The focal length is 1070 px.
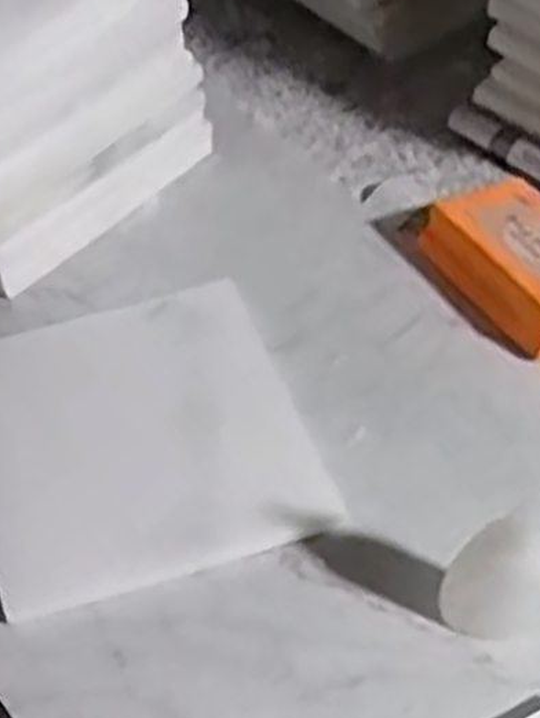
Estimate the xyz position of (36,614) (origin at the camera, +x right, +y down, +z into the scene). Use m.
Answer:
(-0.099, 0.108, 0.435)

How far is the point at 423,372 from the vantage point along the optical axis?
0.525m

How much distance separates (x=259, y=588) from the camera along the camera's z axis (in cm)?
44.9

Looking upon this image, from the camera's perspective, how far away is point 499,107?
0.629m

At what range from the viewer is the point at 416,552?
0.461 m

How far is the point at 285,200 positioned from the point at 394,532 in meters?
0.217

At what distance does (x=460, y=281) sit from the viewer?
1.792ft

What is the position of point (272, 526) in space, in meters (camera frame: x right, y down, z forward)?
(0.001, 0.073, 0.466)

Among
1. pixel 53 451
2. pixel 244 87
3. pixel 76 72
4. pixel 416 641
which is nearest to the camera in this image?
pixel 416 641

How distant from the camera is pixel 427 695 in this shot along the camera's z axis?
1.383 feet

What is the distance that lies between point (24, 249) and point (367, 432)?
19.9 centimetres

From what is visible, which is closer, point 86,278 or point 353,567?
point 353,567

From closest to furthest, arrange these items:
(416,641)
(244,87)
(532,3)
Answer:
(416,641), (532,3), (244,87)

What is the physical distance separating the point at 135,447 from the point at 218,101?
261 millimetres

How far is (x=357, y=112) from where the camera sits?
2.187 ft

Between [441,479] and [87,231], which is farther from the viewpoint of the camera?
[87,231]

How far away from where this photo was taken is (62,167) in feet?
1.806

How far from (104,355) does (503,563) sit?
0.216 m

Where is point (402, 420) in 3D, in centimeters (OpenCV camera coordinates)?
(6.1, 3.0, 50.7)

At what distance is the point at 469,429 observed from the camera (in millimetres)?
502

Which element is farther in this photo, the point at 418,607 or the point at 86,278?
the point at 86,278

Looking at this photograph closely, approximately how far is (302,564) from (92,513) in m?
0.095

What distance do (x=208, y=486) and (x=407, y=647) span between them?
0.367 feet
